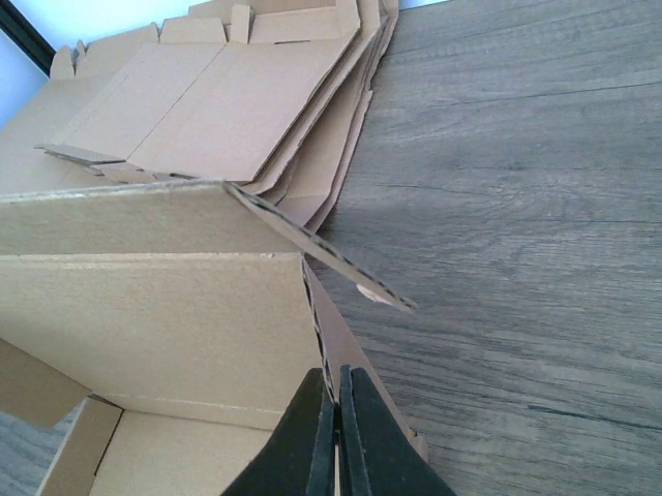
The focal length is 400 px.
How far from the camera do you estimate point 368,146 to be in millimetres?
334

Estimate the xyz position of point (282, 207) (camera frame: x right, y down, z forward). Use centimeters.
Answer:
(-3.5, -3.1, 30.8)

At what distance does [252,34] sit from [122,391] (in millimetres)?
411

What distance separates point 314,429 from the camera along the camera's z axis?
0.219 ft

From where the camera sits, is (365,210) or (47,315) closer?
(47,315)

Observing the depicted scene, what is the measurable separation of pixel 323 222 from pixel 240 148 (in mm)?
117

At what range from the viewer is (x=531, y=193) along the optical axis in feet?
0.848

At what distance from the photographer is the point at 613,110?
27.4 centimetres

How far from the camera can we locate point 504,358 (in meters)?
0.208

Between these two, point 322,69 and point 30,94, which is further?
point 30,94

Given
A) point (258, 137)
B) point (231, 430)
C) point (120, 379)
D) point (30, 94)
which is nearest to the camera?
point (120, 379)

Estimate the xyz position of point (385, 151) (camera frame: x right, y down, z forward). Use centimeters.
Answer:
(4.5, -7.8, 32.5)

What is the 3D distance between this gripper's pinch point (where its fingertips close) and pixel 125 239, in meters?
0.066

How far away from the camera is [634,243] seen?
21.9 cm

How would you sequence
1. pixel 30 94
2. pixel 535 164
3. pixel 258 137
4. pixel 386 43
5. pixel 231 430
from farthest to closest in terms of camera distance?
pixel 30 94 > pixel 386 43 > pixel 258 137 > pixel 535 164 > pixel 231 430

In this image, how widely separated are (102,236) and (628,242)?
25.2 cm

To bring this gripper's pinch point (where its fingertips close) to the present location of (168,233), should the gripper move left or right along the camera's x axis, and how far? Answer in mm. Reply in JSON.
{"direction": "left", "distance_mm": 40}

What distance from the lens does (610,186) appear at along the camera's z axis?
0.796 feet

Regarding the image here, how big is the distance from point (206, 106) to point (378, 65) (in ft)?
0.597

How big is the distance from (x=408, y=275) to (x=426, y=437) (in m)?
0.095

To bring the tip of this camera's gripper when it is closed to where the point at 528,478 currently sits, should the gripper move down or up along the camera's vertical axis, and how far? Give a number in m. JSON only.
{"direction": "down", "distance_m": 0.068}

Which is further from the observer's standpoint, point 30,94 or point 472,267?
point 30,94

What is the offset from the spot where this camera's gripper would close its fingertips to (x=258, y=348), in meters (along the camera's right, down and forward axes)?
(-0.026, 0.001, 0.046)

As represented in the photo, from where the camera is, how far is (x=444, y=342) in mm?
223

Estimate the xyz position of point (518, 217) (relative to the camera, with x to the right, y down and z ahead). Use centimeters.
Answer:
(11.9, -1.9, 25.2)

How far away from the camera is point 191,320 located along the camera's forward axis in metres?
0.134
